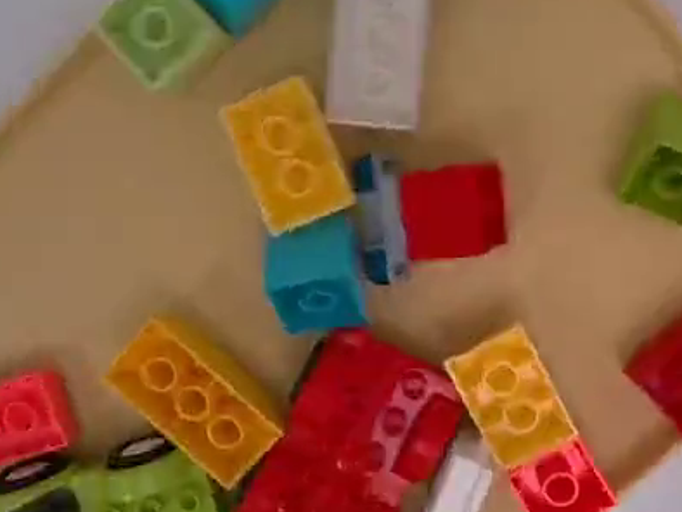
Please give distance of the orange-yellow block near (513,398) from the point at (127,215). Answer in m. A rough figure will do. Return JSON.

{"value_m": 0.17}

Guess how far the point at (224,310) is from the lens. Answer in m. A rough figure will do. Return JSON.

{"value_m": 0.28}

i need the depth for the orange-yellow block near (513,398)
Answer in m. A rough figure will do. Return JSON.

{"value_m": 0.24}

Measure the point at (132,16) to the point at (296,21), straight line. Answer in m. A rough figure will do. Return JSON.

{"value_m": 0.06}

Find the distance between the point at (127,215) and the camera. Answer in m. A rough figure will do. Return JSON.

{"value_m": 0.28}

What depth would a depth sensor at the camera report for the point at (416,395), in m? A rough figure will do. Return JSON.

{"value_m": 0.25}

What distance is the point at (132,16) from the camera at, in m? A rough figure will do. Return JSON.

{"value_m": 0.25}

How far back from the point at (632,23) is the point at (108,367) along the optical axis, in m? A rough figure will do. Return JSON.

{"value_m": 0.04}

